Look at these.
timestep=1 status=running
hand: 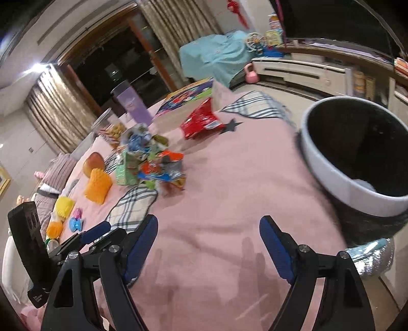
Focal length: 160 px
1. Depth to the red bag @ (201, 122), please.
About 10.8 in.
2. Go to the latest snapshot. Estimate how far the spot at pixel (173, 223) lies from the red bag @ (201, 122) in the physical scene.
About 7.1 in.
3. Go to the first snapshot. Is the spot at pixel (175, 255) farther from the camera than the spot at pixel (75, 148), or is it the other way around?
The spot at pixel (75, 148).
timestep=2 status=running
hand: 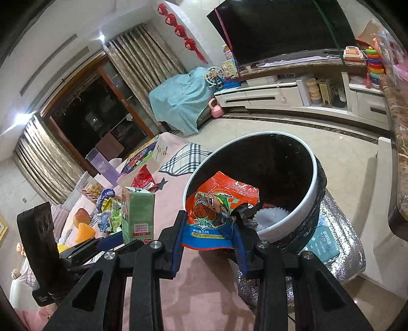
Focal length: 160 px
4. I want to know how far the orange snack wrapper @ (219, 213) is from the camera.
About 4.5 in.
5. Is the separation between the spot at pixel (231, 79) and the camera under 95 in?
Yes.
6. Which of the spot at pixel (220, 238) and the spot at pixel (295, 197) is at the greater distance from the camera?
The spot at pixel (295, 197).
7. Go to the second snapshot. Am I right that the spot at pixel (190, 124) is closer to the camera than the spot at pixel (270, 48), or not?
No.
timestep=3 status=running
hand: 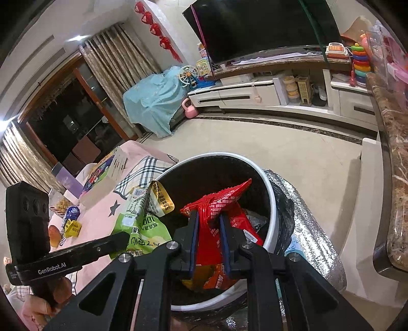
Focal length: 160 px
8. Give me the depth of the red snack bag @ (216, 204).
About 4.5 in.
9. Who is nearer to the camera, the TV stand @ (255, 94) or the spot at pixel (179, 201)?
The spot at pixel (179, 201).
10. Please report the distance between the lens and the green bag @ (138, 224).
About 6.0 in.
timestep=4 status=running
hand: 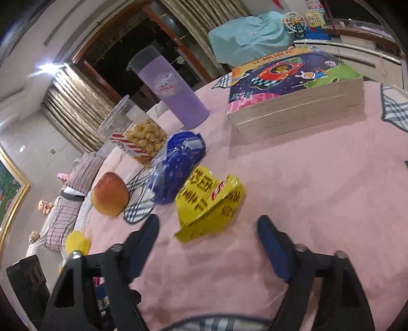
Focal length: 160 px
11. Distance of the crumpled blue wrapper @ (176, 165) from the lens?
About 7.0 in.
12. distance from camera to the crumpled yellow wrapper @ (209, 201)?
About 4.4 in.
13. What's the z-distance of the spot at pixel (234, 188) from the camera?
About 4.3 in.
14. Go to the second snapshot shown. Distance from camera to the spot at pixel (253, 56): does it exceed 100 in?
No.
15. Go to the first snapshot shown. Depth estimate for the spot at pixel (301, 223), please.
About 4.9 in.
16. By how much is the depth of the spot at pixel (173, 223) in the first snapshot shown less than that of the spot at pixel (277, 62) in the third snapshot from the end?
29.4 in.
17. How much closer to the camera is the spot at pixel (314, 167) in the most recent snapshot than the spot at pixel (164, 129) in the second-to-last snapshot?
65.5 in.
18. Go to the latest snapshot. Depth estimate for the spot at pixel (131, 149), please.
About 11.2 in.
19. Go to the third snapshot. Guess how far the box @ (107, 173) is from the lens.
About 14.9 in.
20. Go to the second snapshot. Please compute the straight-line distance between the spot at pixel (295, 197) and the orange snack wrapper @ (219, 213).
About 8.0 in.
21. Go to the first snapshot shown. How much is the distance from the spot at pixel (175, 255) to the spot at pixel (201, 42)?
About 97.0 in.
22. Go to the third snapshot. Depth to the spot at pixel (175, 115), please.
About 70.7 in.
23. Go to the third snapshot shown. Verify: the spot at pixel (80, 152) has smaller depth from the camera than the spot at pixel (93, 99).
No.
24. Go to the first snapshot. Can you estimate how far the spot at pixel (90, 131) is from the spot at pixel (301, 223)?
About 115.6 in.
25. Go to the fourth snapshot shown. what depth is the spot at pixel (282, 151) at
About 5.8 in.
